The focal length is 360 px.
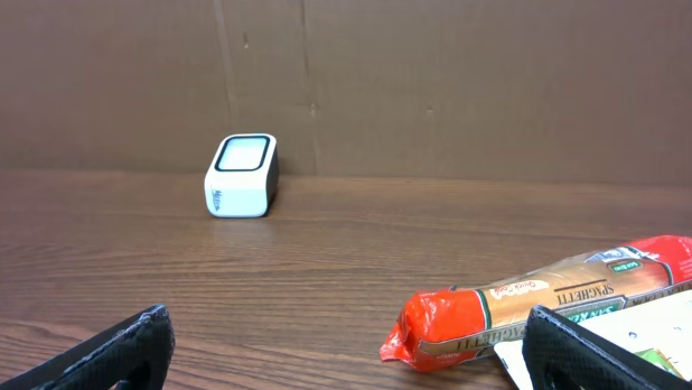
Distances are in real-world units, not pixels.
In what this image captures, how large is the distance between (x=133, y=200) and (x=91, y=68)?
0.266m

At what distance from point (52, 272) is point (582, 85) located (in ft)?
2.421

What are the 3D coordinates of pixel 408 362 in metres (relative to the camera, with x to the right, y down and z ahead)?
(0.050, 0.135, 0.292)

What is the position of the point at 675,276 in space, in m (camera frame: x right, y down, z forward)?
(0.286, 0.070, 0.313)

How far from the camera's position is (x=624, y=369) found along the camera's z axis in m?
0.062

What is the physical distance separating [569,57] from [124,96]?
2.421 feet

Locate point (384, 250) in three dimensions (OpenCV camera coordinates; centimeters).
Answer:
(4.7, 6.7, 44.0)

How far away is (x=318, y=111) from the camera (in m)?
0.607

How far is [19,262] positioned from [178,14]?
0.419 metres

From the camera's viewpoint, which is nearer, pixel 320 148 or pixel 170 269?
pixel 170 269

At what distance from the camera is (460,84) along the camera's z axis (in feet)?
1.794

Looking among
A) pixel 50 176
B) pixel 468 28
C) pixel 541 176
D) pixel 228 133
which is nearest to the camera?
pixel 468 28

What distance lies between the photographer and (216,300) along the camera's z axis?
37.2 cm

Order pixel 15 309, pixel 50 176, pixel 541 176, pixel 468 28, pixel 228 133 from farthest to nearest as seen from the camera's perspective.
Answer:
pixel 50 176 → pixel 228 133 → pixel 541 176 → pixel 468 28 → pixel 15 309

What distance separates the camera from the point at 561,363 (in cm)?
7.9

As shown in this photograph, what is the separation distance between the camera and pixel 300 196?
58.0cm

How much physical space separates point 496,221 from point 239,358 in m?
0.359

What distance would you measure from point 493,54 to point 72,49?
71.4cm

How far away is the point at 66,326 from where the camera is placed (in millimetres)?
347

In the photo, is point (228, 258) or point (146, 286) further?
point (228, 258)

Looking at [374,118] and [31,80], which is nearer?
[374,118]

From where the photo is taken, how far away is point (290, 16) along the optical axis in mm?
548

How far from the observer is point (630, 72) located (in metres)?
0.499
